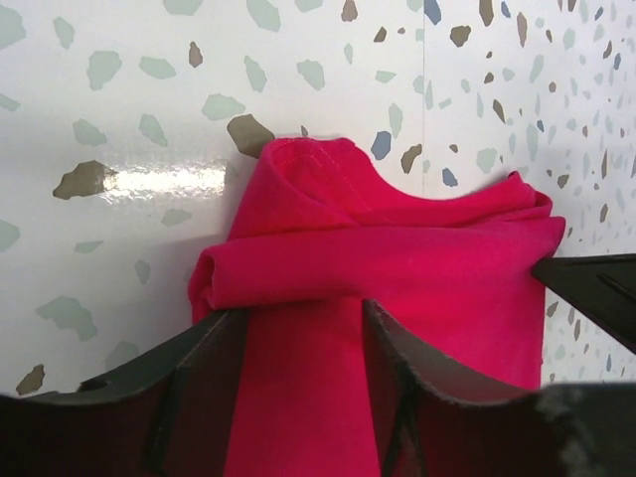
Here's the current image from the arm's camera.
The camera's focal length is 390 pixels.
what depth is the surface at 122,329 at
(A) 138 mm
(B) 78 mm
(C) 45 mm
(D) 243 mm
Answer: A
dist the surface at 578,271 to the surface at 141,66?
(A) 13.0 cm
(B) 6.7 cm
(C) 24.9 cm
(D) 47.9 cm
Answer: C
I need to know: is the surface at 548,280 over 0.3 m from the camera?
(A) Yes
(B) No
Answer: B
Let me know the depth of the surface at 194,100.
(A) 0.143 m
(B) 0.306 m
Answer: A
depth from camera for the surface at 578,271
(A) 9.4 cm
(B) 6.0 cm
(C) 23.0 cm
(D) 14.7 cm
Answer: C
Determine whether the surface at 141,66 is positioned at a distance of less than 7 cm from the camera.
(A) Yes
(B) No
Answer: B
